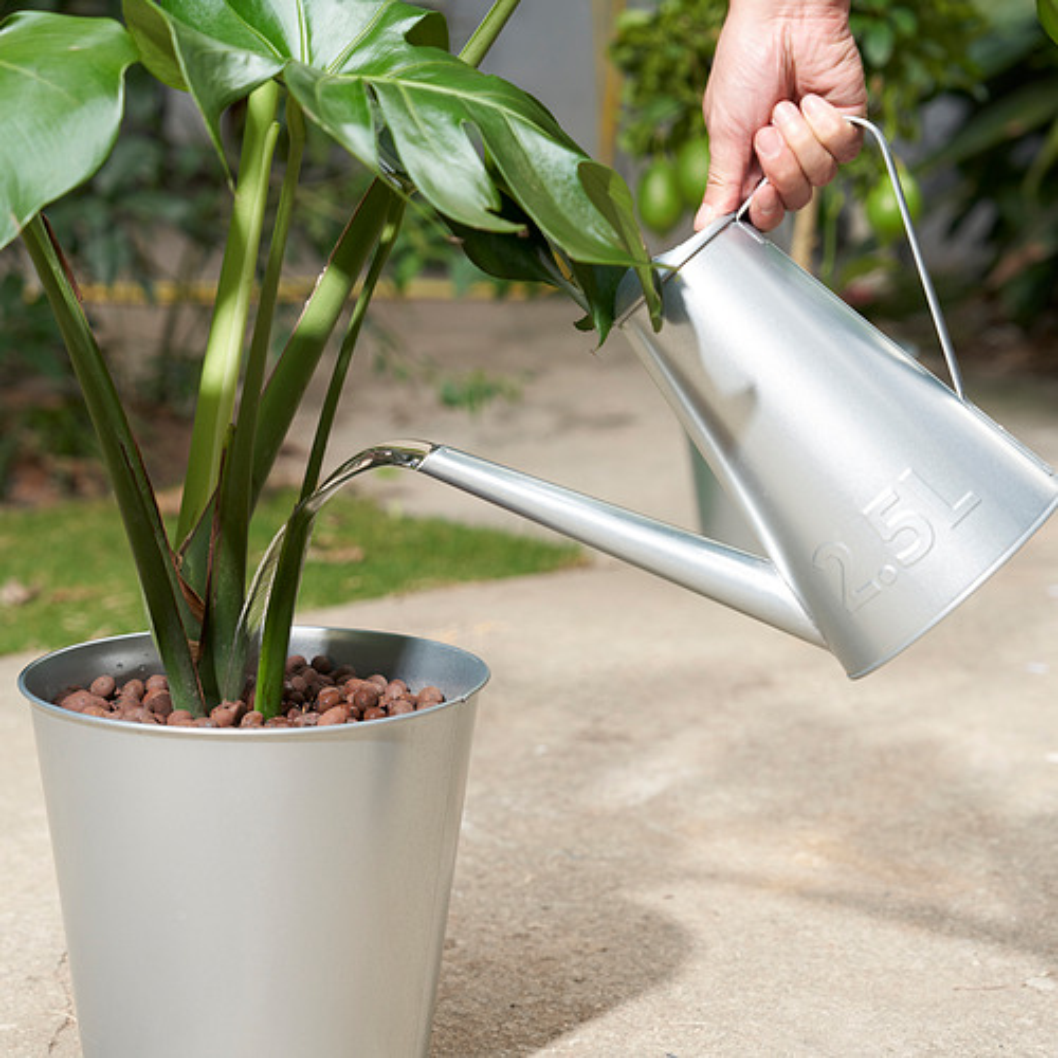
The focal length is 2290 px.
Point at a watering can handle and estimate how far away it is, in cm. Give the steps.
Position in the image: (913, 244)
Opposite edges: (845, 117), (963, 398)
Apparent size = √((963 - 845)² + (398 - 117)²) = 305 px
Real size ≈ 17.2 cm
Depth = focal length × real size / apparent size = 2290 × 17.2 / 305 = 129.1 cm
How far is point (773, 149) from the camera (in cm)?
137.2
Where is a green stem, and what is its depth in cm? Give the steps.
Position in the image: (246, 432)
Opposite edges: (212, 669), (297, 106)
Apparent size = √((297 - 212)² + (669 - 106)²) = 569 px
Real size ≈ 32.8 cm
Depth = focal length × real size / apparent size = 2290 × 32.8 / 569 = 132.0 cm
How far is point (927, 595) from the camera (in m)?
1.229
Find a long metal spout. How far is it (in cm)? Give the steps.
Position in the image: (627, 536)
Opposite edges: (381, 447), (822, 637)
Apparent size = √((822 - 381)² + (637 - 447)²) = 480 px
Real size ≈ 27.0 cm
Depth = focal length × real size / apparent size = 2290 × 27.0 / 480 = 128.8 cm
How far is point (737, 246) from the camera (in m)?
1.298
